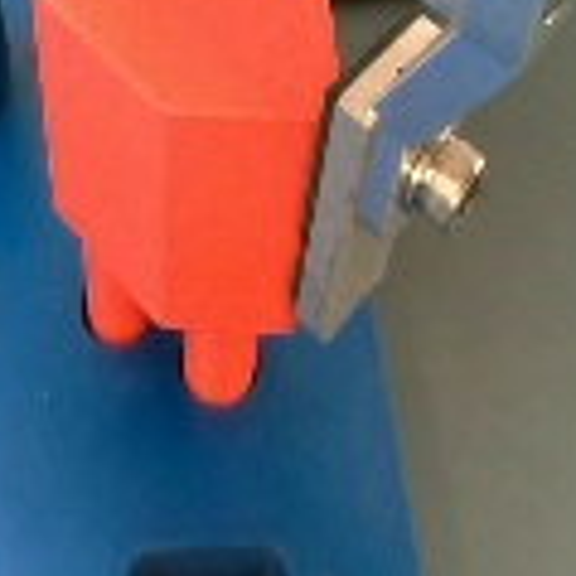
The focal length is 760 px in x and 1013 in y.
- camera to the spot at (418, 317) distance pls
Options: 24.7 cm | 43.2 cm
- 24.7 cm
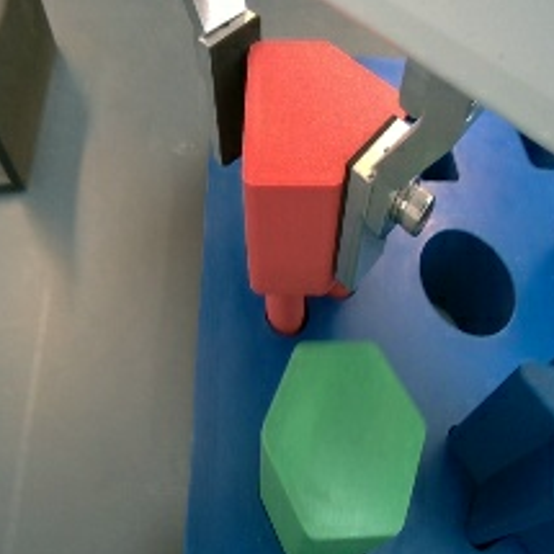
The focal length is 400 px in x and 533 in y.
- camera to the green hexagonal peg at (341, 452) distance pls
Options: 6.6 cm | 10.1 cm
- 10.1 cm
